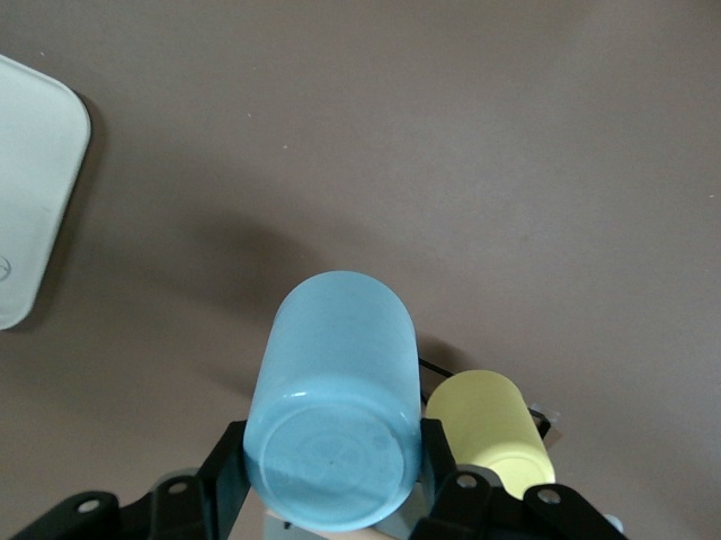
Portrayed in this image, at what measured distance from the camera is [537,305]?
40.9 centimetres

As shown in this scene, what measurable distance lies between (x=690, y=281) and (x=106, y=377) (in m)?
0.555

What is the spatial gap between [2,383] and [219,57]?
0.349m

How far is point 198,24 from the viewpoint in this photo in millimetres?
344

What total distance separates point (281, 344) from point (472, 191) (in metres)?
0.275

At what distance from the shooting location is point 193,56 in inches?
13.74

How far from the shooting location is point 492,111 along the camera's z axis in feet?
1.215

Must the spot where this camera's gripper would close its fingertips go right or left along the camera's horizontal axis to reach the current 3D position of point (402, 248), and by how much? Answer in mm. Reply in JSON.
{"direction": "right", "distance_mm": 45}

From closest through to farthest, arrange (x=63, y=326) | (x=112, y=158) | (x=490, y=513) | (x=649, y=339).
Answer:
(x=490, y=513)
(x=112, y=158)
(x=63, y=326)
(x=649, y=339)

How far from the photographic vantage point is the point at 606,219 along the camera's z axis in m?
0.395

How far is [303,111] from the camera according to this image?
0.362 meters

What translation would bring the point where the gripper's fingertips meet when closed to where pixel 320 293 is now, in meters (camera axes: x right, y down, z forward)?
(-0.008, -0.055, 0.022)

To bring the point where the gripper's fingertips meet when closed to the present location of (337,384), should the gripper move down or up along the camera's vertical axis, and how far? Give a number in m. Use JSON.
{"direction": "up", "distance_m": 0.030}

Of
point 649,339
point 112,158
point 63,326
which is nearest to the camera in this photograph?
point 112,158

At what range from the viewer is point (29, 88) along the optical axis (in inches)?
13.59

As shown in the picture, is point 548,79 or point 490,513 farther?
point 548,79

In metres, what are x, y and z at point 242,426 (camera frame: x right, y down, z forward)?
(-0.042, 0.052, 0.150)

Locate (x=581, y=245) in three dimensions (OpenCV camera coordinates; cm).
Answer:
(20.0, -2.7, 39.9)

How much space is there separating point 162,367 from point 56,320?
10.0 cm

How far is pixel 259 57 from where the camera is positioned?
352 mm

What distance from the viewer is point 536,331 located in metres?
0.414

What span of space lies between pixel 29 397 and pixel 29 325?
0.069 meters

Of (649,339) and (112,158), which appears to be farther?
(649,339)

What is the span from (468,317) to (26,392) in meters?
0.412

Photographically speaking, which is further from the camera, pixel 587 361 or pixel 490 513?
pixel 587 361

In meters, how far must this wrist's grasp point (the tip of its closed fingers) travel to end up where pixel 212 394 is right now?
0.281

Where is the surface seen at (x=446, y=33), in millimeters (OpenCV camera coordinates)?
(68, -199, 356)
